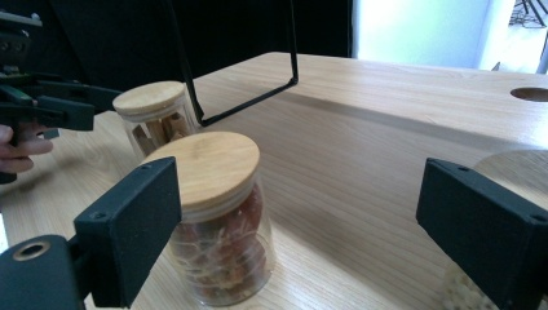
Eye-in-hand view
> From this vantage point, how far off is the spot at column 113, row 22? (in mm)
Roughly 1089 millimetres from the viewpoint.
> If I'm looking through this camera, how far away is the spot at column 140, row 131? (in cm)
It's about 25.0 centimetres away.
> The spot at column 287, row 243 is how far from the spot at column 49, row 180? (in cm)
Straight line: 29.8 centimetres.
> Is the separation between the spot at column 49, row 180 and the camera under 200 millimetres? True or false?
False
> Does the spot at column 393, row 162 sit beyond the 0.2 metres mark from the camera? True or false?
True
